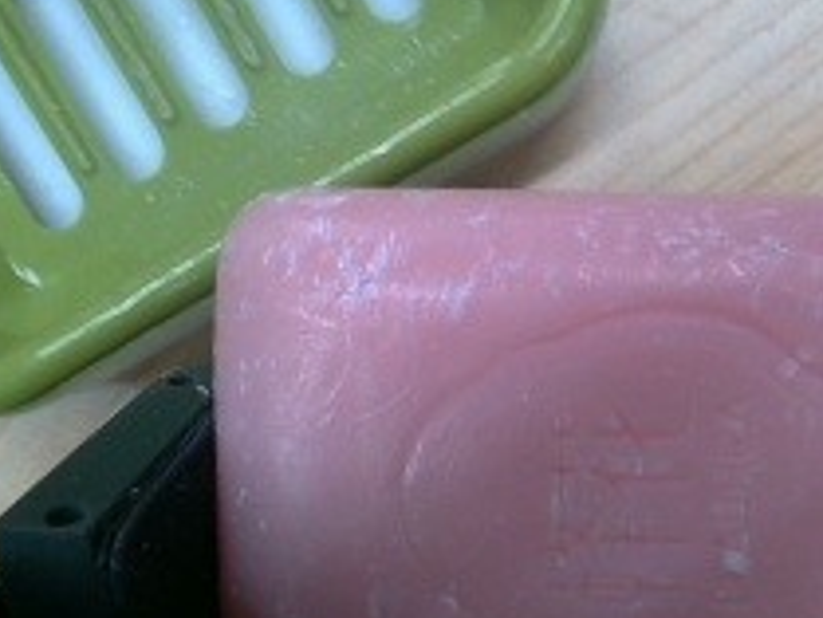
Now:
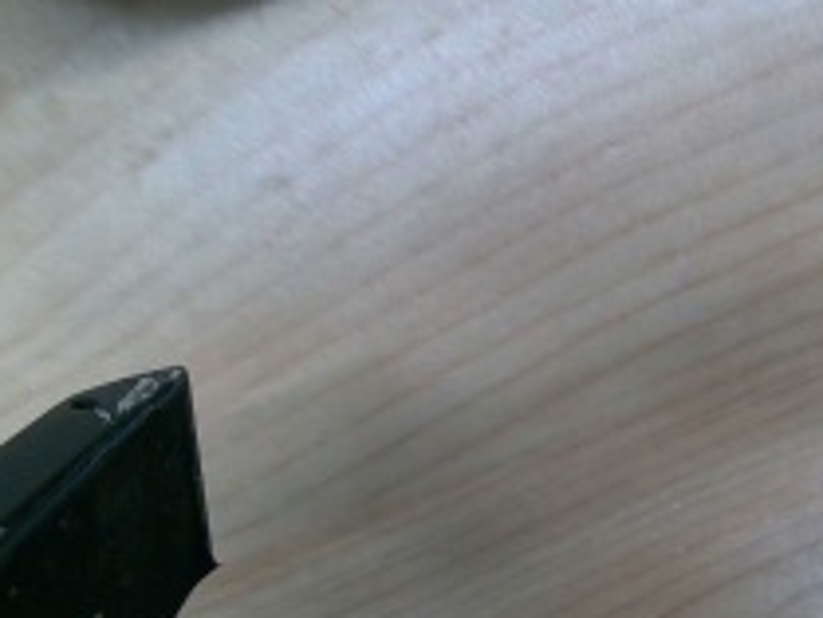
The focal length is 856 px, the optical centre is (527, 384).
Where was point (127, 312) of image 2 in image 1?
hidden
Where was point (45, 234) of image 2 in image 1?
hidden
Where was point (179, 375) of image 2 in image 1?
on the gripper
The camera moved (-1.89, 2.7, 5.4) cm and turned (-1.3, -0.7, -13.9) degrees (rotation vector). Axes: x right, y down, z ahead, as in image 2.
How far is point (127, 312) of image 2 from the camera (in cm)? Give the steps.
Match in image 1: hidden, so can't triangulate
Depth by eye ≈ 11.7 cm
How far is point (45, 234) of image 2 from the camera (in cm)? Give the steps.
Match in image 1: hidden, so can't triangulate
Depth by eye ≈ 11.6 cm
